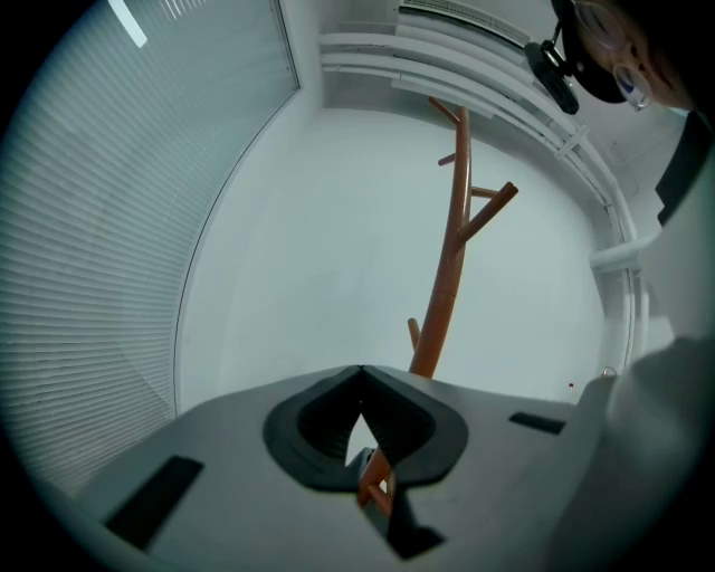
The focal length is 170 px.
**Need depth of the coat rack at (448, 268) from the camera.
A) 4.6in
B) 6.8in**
B)

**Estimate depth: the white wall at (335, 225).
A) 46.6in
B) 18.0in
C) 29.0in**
C)

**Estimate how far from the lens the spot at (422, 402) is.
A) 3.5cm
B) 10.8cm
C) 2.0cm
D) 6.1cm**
D)

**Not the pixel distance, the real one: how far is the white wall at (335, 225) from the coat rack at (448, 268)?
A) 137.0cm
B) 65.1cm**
B)

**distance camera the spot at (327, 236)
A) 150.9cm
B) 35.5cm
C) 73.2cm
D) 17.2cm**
C)

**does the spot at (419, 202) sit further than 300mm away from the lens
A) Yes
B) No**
A)

